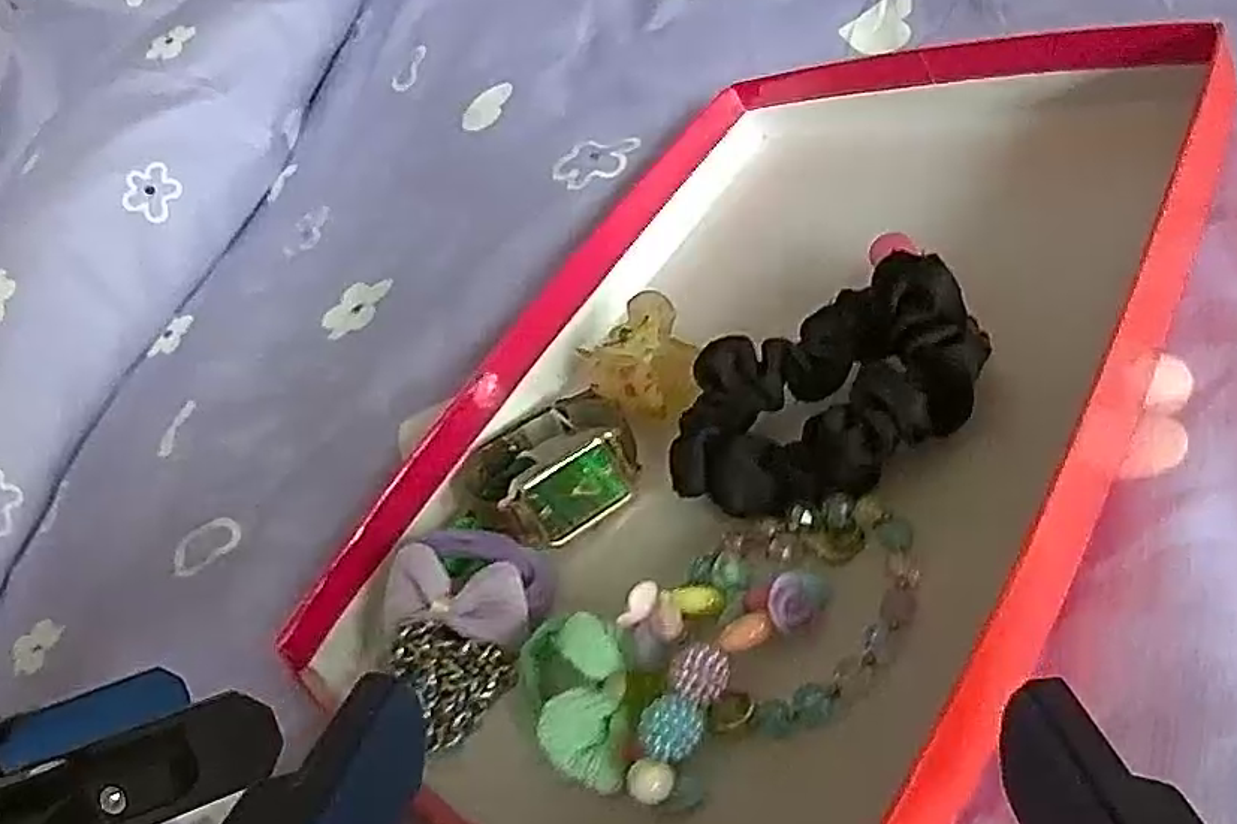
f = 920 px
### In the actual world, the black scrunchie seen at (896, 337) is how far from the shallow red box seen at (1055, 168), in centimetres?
9.5 cm

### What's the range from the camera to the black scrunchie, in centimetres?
21.5 cm

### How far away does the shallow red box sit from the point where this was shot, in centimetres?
25.8 cm

